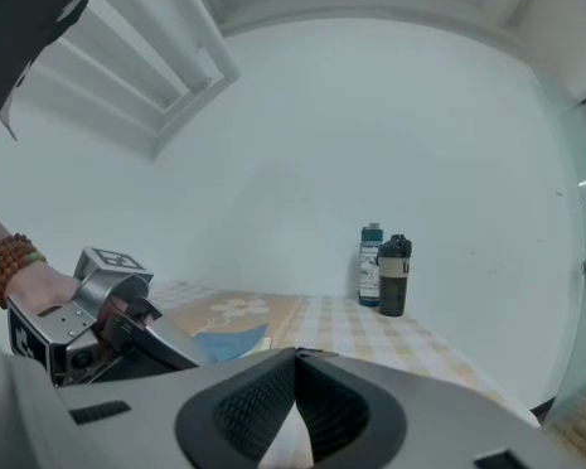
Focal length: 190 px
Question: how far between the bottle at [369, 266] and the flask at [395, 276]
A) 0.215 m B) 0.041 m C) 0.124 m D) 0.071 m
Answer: C) 0.124 m

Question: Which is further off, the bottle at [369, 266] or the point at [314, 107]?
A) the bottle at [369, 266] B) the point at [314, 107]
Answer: B) the point at [314, 107]

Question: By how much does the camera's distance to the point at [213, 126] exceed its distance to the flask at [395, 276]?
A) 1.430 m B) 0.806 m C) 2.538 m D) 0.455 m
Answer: D) 0.455 m

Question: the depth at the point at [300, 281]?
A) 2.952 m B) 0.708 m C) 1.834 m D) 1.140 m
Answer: B) 0.708 m

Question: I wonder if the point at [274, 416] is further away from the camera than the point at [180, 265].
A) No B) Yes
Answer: A) No

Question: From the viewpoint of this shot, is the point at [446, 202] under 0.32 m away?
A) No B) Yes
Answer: A) No

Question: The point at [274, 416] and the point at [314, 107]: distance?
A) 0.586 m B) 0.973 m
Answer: B) 0.973 m

